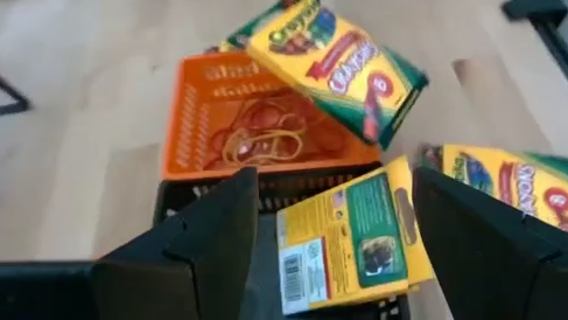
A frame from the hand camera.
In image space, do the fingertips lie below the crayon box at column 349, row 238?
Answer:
no
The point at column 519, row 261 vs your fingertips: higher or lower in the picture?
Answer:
lower
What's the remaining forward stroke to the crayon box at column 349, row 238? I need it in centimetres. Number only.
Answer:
9.6
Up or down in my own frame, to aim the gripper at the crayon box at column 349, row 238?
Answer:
down
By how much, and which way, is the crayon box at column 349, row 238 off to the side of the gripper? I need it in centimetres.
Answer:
2.0 right
